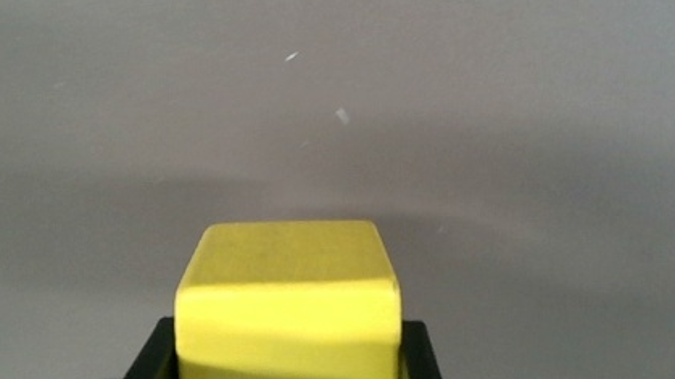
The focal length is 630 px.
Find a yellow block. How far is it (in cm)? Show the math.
Pixel: (289, 307)
Opposite edges: (180, 358), (397, 351)
Size in pixels = √((397 − 180)² + (358 − 351)²) = 217 px
Physical size ≈ 4.9 cm
Depth = focal length × physical size / size in pixels = 630 × 4.9 / 217 = 14.2 cm
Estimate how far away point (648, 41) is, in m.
0.237
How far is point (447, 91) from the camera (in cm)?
24.1
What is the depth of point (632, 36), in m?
0.236
